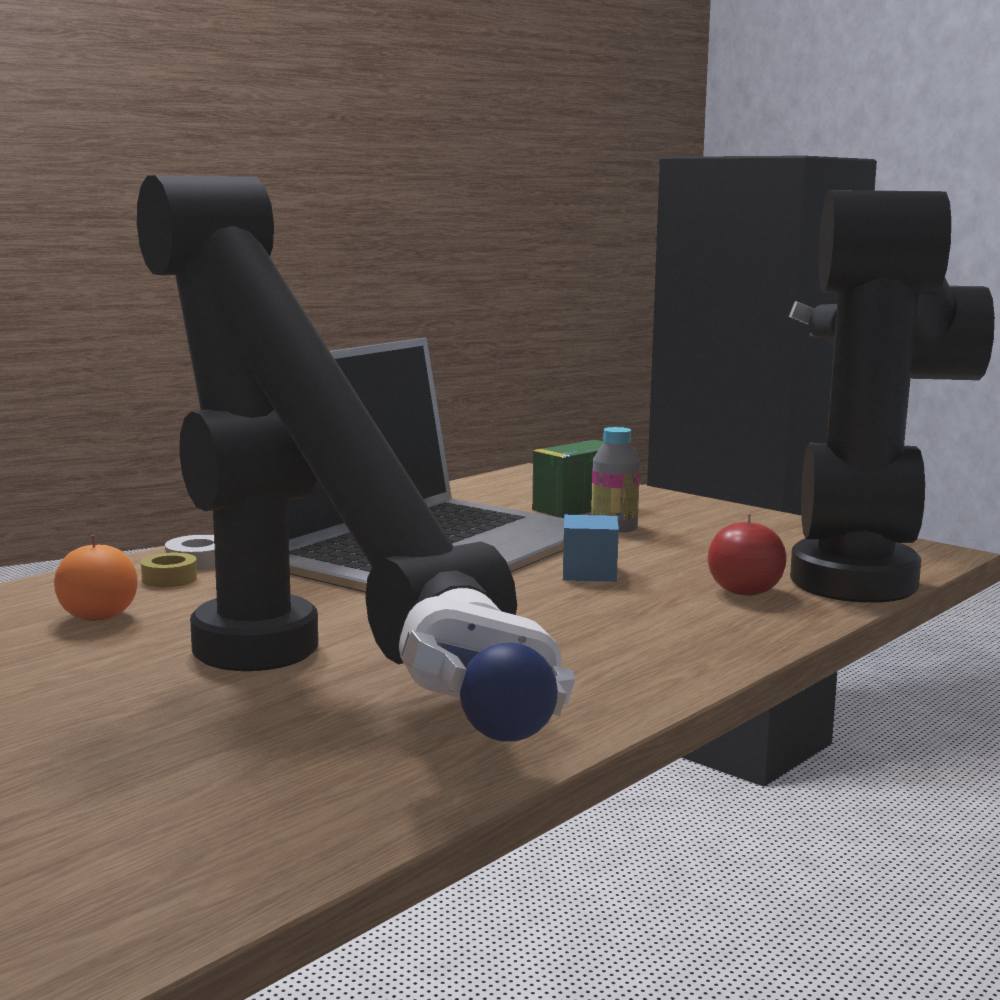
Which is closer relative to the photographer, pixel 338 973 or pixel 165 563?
pixel 165 563

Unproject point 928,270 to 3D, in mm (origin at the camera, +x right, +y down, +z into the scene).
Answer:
(372, -199, 1118)

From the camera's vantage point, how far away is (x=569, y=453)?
147.7cm

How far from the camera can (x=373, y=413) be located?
141.1 centimetres

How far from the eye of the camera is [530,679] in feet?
2.37

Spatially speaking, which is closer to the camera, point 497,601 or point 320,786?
point 320,786

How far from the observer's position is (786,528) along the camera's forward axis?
1443 mm

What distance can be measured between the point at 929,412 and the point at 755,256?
2046 mm

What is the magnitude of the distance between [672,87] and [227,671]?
437.0 centimetres

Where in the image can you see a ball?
[509,692]

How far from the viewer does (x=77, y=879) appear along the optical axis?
700mm

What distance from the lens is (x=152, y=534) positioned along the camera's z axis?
13.997 feet

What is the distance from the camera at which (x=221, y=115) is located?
4092mm

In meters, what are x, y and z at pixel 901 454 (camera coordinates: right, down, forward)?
(0.371, -0.042, 1.189)

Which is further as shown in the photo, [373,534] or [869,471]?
[869,471]

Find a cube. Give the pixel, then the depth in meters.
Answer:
(590,548), 1.234 meters

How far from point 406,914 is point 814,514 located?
4.101 feet

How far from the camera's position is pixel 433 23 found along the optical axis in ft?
14.39

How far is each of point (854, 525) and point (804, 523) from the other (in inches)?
2.39
